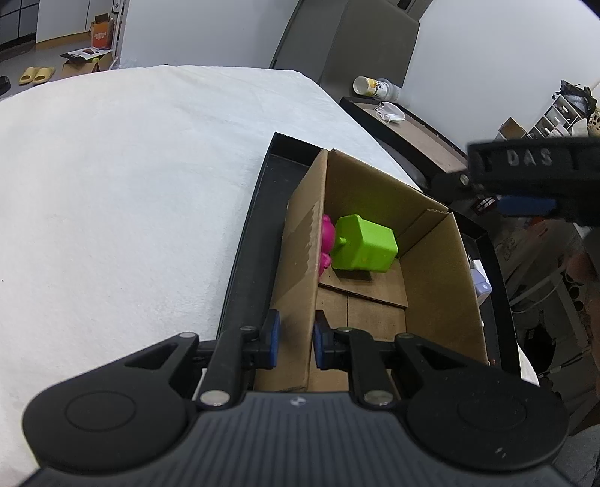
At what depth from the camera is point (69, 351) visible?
15.3cm

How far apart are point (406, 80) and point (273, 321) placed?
44.78 inches

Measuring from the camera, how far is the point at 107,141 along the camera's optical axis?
0.927 ft

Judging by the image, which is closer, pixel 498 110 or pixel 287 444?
pixel 287 444

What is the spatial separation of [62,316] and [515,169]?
1.016ft

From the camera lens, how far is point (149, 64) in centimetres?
108.1

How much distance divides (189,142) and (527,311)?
987 mm

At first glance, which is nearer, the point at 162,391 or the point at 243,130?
the point at 162,391

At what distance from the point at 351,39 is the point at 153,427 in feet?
3.083

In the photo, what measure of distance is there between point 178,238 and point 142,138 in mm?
173

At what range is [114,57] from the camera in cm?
95.0

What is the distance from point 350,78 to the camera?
0.761m

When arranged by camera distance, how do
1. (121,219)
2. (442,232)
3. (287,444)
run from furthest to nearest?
(442,232) → (121,219) → (287,444)

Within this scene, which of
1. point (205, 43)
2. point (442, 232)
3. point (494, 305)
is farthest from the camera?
point (205, 43)

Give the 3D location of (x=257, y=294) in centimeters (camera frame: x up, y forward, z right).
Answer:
(-3.8, 24.6, -3.5)

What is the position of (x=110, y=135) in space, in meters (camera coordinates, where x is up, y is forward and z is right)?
(0.156, 0.290, -0.250)

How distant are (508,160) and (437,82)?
1013mm

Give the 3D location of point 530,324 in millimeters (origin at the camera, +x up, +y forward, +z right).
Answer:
(-235, 646, 751)

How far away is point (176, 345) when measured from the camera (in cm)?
8.6

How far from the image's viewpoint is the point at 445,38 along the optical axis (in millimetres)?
697

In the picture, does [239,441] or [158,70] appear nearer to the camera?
[239,441]

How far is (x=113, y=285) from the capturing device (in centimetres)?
19.9

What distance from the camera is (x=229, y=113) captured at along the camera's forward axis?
40.8 cm
